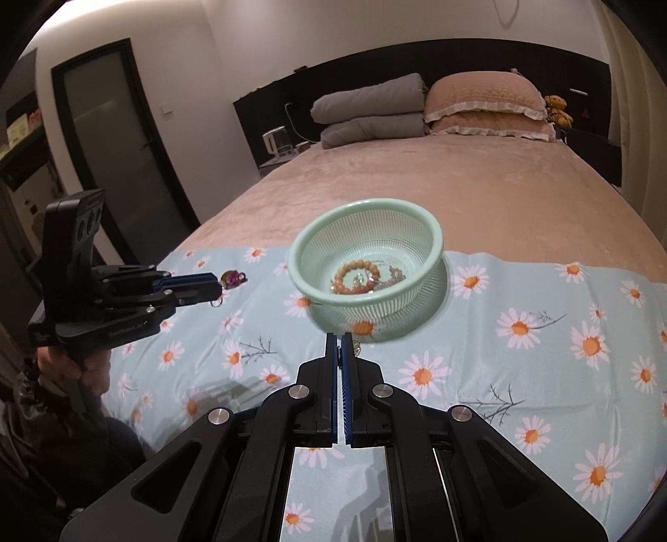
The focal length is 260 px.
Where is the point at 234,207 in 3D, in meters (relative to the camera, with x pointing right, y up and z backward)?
(-0.376, 0.273, -0.919)

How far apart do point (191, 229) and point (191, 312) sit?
1.63 metres

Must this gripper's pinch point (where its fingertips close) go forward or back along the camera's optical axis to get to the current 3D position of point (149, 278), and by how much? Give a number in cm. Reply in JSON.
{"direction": "forward", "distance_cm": 6.0}

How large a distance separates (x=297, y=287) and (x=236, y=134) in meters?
2.27

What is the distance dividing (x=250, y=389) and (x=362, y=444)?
27.0 cm

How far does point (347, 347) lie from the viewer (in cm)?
10.9

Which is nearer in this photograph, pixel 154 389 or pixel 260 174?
pixel 154 389

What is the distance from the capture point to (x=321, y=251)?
413 millimetres

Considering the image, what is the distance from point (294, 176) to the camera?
100.2 centimetres

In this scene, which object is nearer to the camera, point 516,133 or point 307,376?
point 307,376

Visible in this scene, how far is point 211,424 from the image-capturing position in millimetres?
60

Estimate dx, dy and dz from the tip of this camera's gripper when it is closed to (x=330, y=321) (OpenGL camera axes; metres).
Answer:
(-0.003, -0.022, -0.218)

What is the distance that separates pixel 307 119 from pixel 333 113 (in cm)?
60.6

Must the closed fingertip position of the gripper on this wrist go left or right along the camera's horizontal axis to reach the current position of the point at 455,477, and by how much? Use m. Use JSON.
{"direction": "right", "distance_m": 0.032}

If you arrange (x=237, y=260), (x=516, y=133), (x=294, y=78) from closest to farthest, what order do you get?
(x=237, y=260)
(x=516, y=133)
(x=294, y=78)

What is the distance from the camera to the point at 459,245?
1.269 ft

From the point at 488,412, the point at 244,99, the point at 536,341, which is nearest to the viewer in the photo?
the point at 488,412

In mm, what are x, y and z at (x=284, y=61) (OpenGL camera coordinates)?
(-372, 1705, -1462)

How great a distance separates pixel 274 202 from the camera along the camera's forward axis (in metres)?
0.81

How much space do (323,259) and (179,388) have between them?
1.020 feet

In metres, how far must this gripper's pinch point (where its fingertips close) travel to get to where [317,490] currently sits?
0.17

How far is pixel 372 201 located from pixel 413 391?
0.29 m

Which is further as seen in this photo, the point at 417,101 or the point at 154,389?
the point at 417,101

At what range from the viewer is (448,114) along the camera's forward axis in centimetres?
99.4

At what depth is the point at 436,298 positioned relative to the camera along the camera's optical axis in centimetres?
32.2

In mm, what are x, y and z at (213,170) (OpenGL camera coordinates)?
(-994, 902, -1856)

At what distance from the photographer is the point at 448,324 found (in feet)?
0.93
